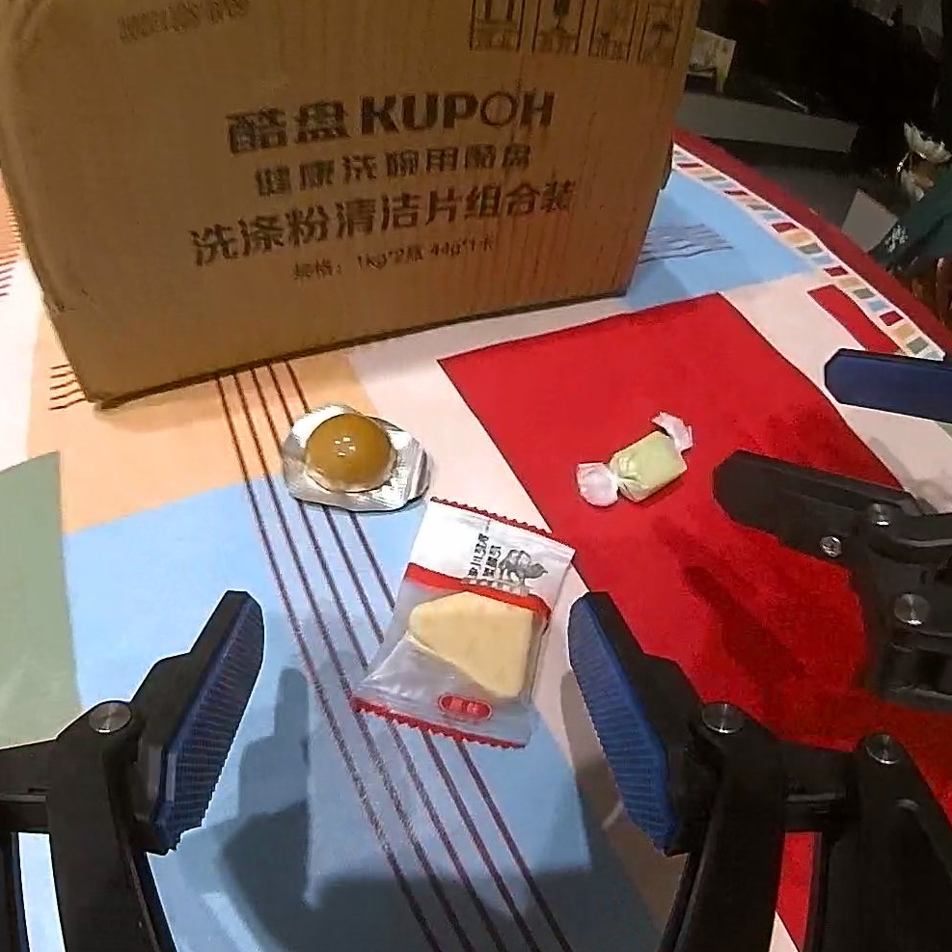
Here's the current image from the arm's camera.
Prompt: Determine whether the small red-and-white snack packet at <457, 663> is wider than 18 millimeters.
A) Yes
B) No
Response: A) Yes

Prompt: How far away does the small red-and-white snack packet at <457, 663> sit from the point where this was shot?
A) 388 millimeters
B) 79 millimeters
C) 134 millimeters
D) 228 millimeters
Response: C) 134 millimeters

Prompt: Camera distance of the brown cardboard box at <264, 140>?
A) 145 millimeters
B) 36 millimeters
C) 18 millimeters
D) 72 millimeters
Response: A) 145 millimeters

